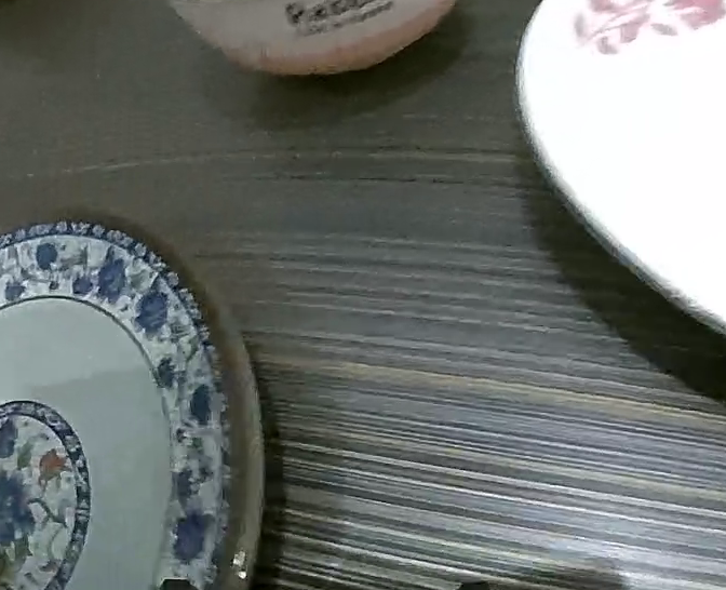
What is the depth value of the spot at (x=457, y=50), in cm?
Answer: Estimated at 23.5 cm.
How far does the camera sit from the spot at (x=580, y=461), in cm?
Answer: Roughly 15.0 cm.
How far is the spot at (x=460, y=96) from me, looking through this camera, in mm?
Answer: About 222 mm.
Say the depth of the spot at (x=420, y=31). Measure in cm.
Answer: Roughly 21.5 cm from the viewpoint.
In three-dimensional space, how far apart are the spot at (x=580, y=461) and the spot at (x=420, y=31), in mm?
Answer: They're about 148 mm apart.
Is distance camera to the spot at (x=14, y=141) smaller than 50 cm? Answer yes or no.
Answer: yes
